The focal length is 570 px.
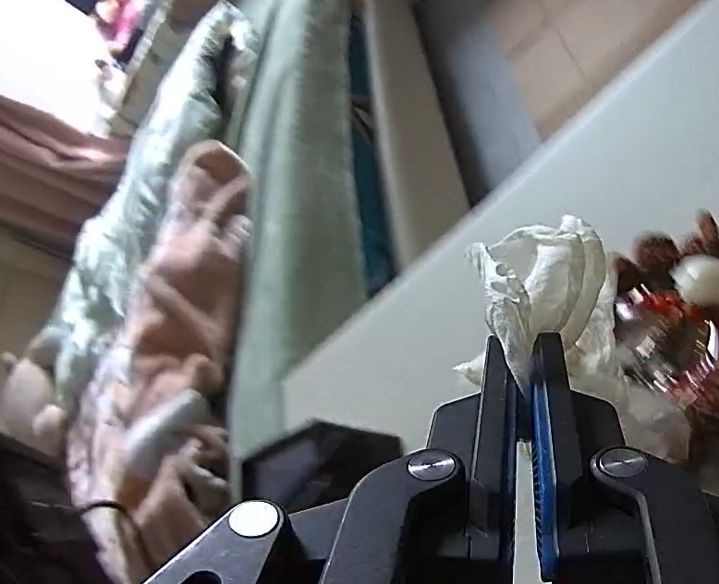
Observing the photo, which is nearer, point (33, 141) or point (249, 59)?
point (249, 59)

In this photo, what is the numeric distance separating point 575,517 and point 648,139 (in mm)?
210

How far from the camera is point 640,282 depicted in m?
0.193

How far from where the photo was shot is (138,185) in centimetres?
101.5

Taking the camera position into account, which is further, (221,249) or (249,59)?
(249,59)

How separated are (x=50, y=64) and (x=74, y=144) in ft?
1.453

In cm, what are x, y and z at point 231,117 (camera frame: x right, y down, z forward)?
(-21.9, -27.2, 88.9)

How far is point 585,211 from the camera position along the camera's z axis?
9.88 inches

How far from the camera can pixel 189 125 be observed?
863 mm

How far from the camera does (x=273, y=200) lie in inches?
25.38

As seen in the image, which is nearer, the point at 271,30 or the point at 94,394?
the point at 271,30

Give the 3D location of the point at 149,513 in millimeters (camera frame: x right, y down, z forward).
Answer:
(-203, 203, 474)

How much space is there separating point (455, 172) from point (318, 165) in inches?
12.16

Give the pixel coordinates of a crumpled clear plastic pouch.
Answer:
[554,285]

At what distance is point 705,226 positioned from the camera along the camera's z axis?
176 millimetres

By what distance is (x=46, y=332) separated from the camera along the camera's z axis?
1.533 meters

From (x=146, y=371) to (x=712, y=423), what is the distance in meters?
0.577

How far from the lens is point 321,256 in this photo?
0.598 metres
